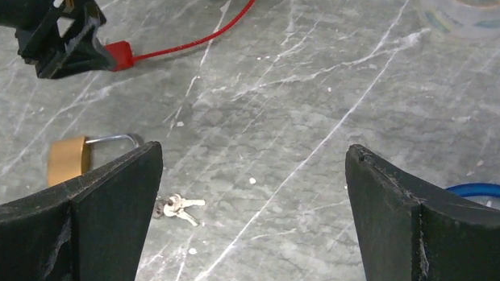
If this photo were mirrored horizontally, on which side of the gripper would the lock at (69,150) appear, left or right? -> right
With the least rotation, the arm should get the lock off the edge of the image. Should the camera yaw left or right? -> right
